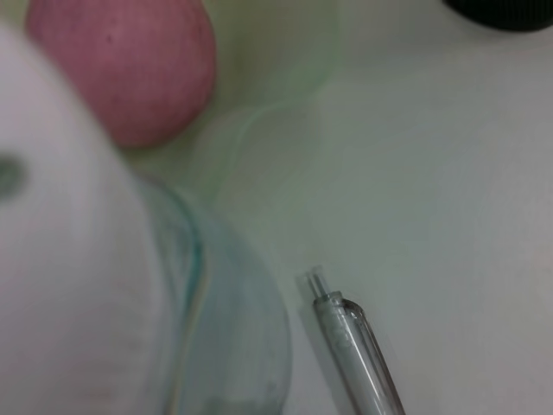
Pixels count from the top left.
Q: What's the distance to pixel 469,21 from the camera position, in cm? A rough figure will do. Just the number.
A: 24
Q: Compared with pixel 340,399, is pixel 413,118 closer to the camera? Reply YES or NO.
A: NO
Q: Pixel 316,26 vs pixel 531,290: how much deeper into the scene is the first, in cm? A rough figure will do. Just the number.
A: 3
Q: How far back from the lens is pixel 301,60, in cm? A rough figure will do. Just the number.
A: 23
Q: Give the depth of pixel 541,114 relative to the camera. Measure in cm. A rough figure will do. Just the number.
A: 23
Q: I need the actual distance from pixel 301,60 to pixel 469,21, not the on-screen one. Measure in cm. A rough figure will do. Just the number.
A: 8
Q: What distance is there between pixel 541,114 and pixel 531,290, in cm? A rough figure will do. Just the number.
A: 8
